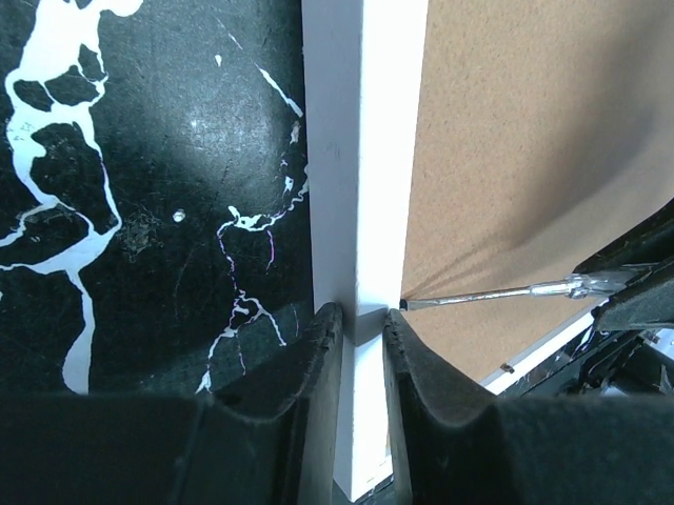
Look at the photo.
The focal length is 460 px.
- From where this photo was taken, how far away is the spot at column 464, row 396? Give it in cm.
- Depth: 7.3 centimetres.
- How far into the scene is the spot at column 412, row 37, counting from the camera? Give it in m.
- Roughly 0.104 metres from the viewpoint.
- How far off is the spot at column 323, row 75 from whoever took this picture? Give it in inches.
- It's roughly 4.4 inches from the lens.
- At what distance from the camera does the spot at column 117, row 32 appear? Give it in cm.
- The depth is 9.2 centimetres.
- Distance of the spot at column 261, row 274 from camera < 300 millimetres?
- yes
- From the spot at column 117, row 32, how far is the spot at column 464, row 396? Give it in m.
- Roughly 0.095 metres in a straight line.
